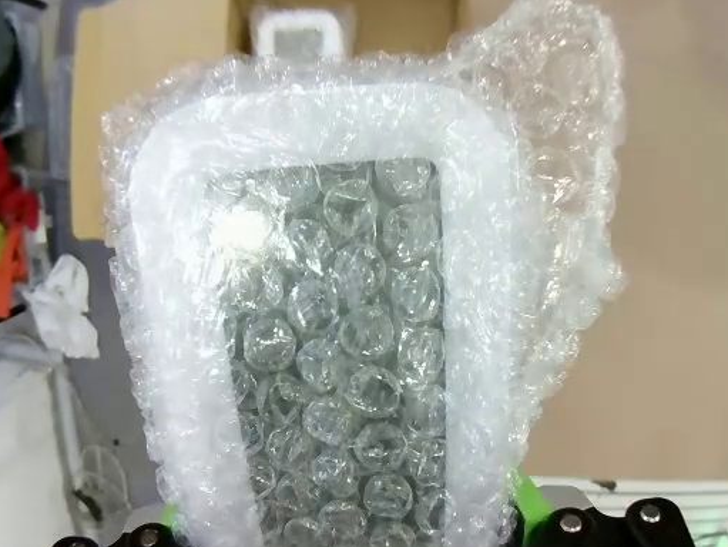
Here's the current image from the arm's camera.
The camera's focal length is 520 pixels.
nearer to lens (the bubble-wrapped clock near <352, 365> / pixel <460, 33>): The bubble-wrapped clock near <352, 365>
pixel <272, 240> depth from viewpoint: 8.2 centimeters
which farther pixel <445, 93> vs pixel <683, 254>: Pixel <683, 254>
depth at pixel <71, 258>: 140.2 centimeters
